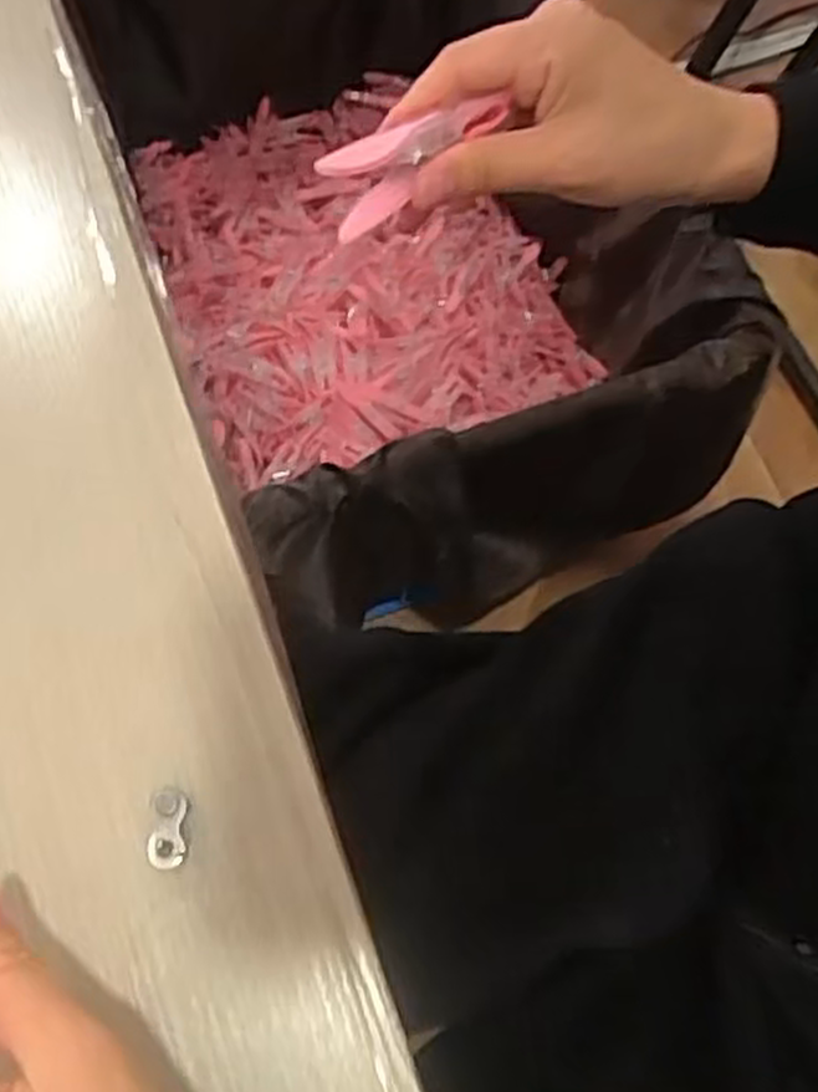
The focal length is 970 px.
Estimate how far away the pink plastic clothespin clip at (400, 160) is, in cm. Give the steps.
Opposite edges: (339, 242), (510, 99)
Actual size ≈ 8.3 cm
Size in pixels = √((510 − 339)² + (242 − 99)²) = 223 px
Distance = focal length × actual size / size in pixels = 970 × 8.3 / 223 = 36.1 cm
